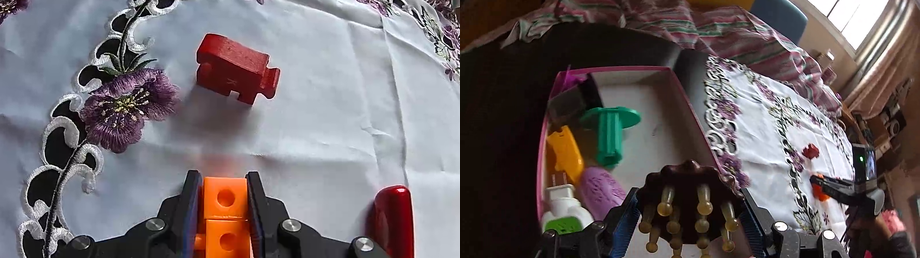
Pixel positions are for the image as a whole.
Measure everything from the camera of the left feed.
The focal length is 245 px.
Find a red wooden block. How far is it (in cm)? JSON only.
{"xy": [235, 71], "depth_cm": 12.6}
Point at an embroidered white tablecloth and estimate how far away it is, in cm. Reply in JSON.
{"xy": [347, 95], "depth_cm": 16.2}
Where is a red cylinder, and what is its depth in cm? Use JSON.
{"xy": [392, 229], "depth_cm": 10.3}
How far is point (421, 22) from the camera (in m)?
0.24
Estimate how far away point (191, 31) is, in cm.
16.7
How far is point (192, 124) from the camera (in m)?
0.14
